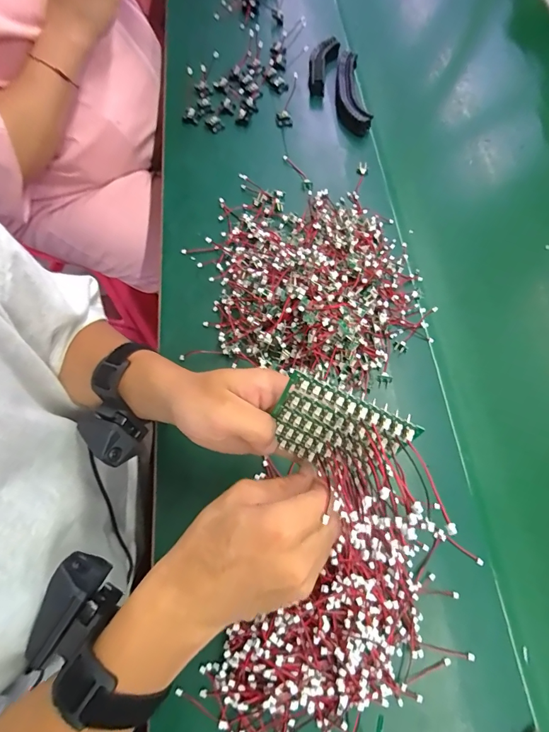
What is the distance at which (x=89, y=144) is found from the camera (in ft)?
2.024

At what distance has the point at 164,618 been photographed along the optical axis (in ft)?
0.719

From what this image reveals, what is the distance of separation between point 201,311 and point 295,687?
0.358m

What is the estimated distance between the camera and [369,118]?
1.785 feet

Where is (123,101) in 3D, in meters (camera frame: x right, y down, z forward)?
(-0.243, -0.428, 0.641)

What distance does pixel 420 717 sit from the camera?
292 mm

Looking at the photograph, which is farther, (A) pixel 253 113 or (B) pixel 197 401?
(A) pixel 253 113

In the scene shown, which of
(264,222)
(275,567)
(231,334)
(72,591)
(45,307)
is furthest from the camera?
(264,222)

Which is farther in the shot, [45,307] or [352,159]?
[352,159]

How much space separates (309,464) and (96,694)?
0.582ft

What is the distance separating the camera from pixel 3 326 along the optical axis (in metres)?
0.275

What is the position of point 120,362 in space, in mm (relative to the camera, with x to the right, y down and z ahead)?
(-127, -3, 322)

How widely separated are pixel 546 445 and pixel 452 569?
24.4cm

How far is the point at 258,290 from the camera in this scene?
0.423m

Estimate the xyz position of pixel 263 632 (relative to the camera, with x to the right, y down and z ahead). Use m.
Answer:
(-0.008, 0.205, 0.293)

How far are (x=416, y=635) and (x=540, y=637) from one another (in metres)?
0.212

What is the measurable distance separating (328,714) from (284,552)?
186 mm

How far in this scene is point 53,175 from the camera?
63.7 centimetres

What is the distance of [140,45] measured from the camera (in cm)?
67.4

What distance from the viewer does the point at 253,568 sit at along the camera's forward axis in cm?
20.8

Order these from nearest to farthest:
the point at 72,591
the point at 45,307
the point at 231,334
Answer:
the point at 72,591 < the point at 45,307 < the point at 231,334

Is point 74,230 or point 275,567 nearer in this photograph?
point 275,567

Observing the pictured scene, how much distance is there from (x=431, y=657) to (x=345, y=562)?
10.7cm
